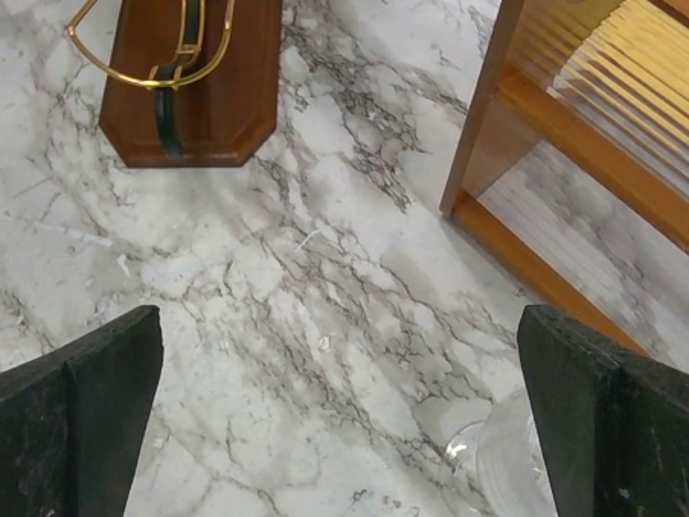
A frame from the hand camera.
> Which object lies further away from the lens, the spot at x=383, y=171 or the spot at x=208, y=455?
the spot at x=383, y=171
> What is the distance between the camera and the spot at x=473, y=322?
about 420 millimeters
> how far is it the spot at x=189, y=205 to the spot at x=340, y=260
about 122 millimeters
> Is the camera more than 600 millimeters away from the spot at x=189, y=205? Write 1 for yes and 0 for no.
0
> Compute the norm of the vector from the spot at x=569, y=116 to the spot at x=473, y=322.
about 172 millimeters
